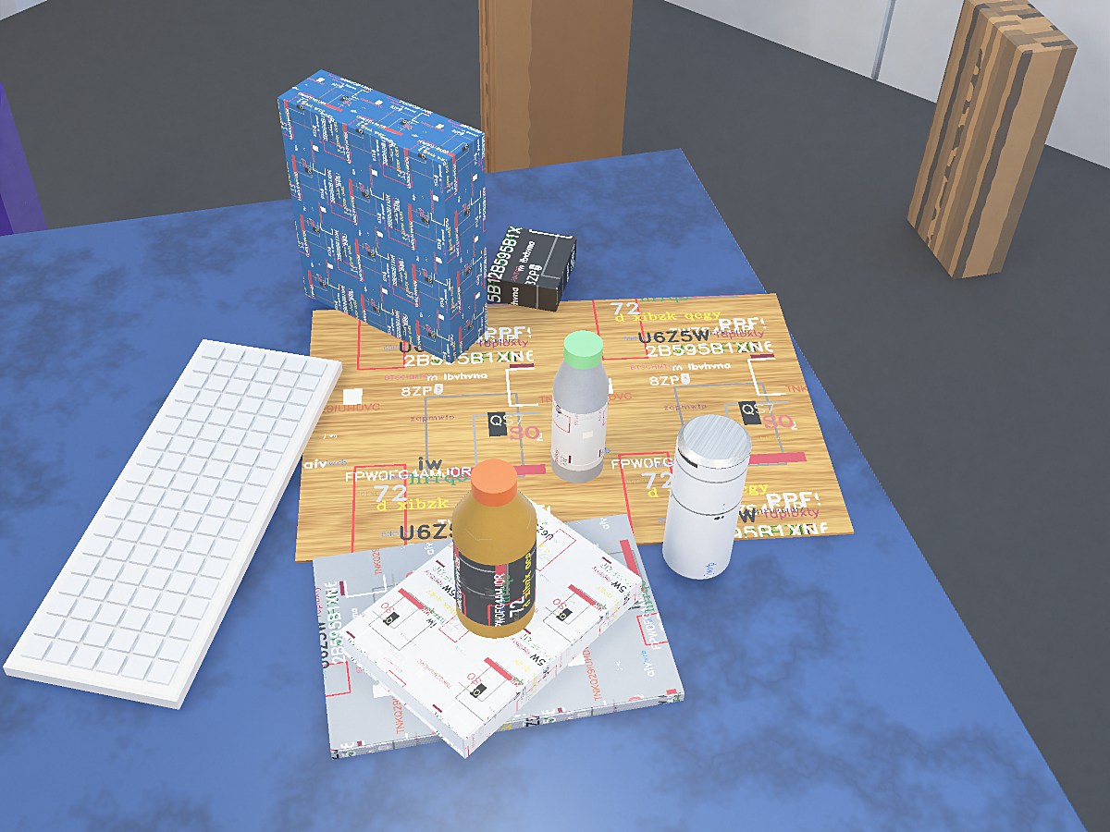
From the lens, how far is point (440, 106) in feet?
10.423

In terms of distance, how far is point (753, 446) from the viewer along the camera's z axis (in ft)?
3.581

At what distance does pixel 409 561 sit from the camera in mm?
982

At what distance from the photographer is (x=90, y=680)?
0.895 m

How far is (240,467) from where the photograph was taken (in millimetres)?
1037

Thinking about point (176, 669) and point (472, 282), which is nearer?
point (176, 669)

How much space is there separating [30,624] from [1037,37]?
213.1 cm

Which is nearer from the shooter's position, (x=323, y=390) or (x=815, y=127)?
(x=323, y=390)

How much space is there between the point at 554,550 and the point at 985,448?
1.631 metres

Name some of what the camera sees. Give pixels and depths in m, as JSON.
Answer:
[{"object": "book", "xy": [475, 667], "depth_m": 0.887}, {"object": "bottle", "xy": [495, 553], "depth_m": 0.838}]

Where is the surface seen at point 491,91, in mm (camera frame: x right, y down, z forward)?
(-130, -666, 2629)

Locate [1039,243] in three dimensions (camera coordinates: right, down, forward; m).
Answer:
(1.072, -0.382, 2.839)

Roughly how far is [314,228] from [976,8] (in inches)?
70.82

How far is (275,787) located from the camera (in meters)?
0.859

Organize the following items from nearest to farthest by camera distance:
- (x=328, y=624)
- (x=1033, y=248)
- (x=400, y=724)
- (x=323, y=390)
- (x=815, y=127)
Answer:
(x=400, y=724) < (x=328, y=624) < (x=323, y=390) < (x=1033, y=248) < (x=815, y=127)

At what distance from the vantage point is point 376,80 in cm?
325.6

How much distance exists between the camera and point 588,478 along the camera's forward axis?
105.6cm

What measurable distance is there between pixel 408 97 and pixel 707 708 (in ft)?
8.359
